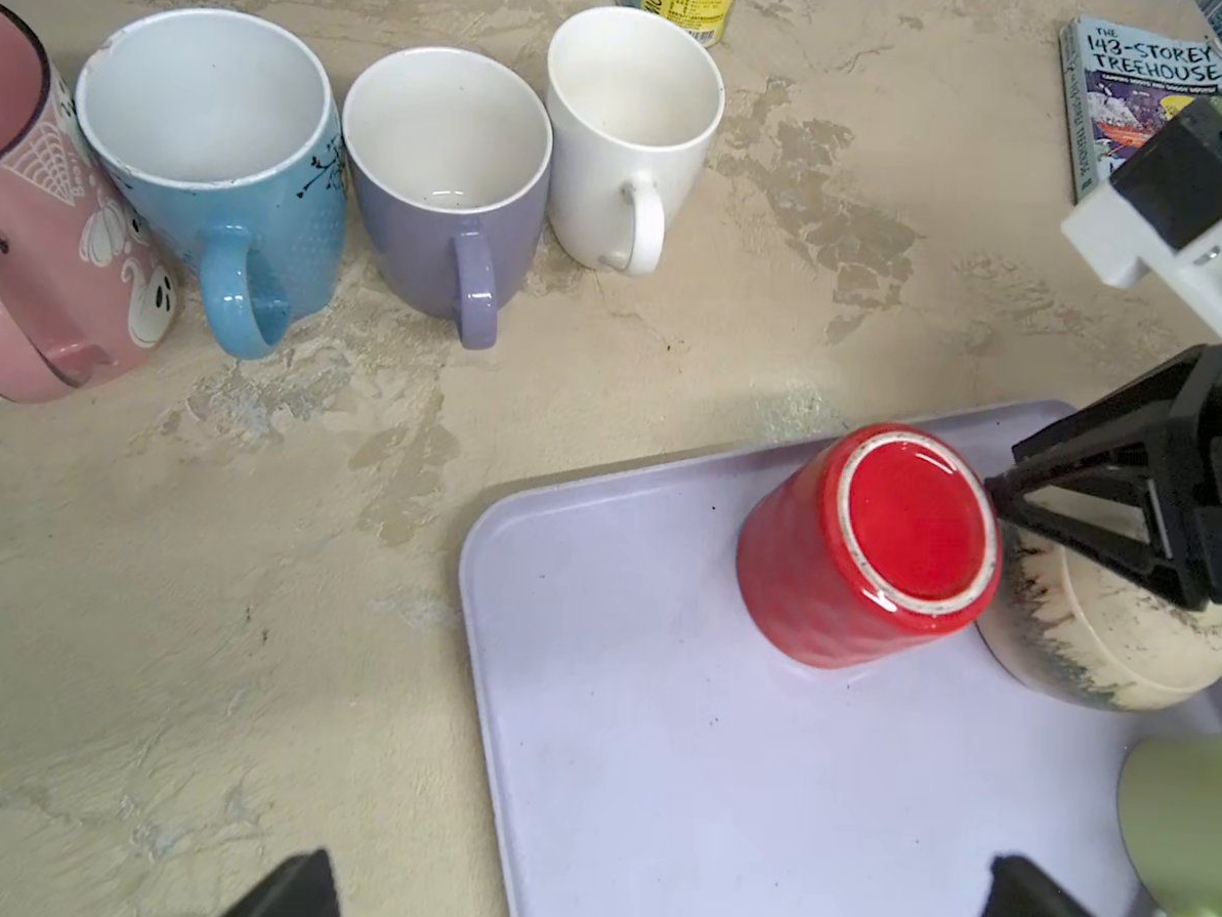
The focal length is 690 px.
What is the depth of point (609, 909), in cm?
26.9
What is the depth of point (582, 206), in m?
0.34
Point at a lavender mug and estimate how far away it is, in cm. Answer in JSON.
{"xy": [450, 137], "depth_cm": 34.7}
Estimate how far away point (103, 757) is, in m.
0.25
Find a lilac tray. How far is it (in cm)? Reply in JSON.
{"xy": [757, 821], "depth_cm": 29.5}
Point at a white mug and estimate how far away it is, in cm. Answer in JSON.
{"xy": [634, 82], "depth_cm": 35.2}
